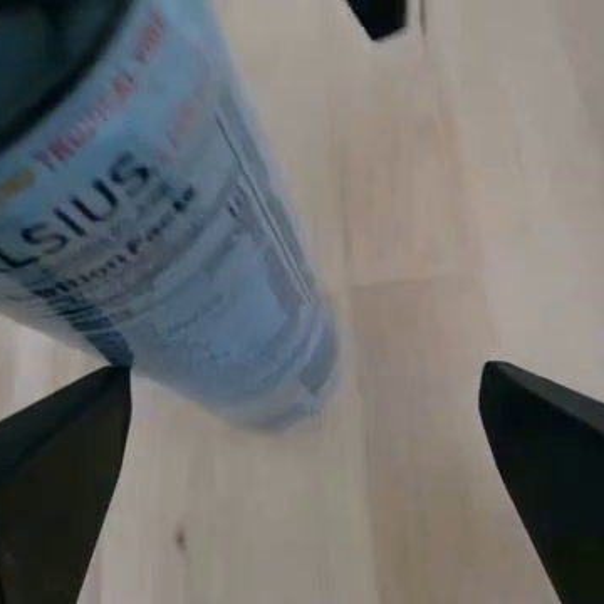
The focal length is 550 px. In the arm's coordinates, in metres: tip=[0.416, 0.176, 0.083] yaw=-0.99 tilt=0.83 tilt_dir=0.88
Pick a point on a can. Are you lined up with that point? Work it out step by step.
Can: pixel (56, 200)
Spot straight below the gripper: (362, 455)
Error right in the image ≈ -0.015 m
Error up in the image ≈ 0.010 m
Image right, in the arm's axes = (cos(yaw), sin(yaw)) = (cos(-0.99), sin(-0.99)) = (0.549, -0.836)
Image up, in the arm's axes = (-sin(yaw), cos(yaw)) = (0.836, 0.549)
Move = error right × image right + error up × image up = -0.015 × (0.549, -0.836) + 0.010 × (0.836, 0.549) = (0.000, 0.018) m
Target = tip + move = (0.416, 0.176) + (0.000, 0.018) = (0.416, 0.194) m
Length of the move = √(0.000² + 0.018²) = 0.018 m
Lined up (within 0.02 m)? 0.018 < 0.02, so yes
